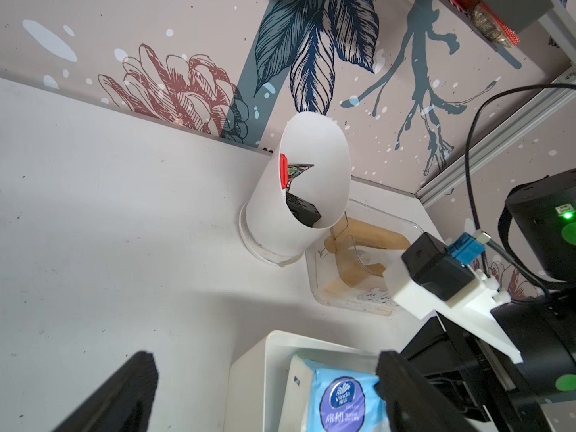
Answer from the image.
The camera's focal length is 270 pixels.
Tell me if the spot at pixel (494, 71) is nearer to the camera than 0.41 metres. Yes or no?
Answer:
No
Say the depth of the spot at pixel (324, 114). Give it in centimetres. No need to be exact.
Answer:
59 centimetres
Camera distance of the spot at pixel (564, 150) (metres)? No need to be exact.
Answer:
0.63 metres
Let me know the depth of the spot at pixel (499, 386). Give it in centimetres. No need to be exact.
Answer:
19 centimetres
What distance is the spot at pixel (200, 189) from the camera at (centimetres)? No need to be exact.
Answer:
41 centimetres
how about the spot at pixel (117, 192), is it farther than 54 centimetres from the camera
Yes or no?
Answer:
No
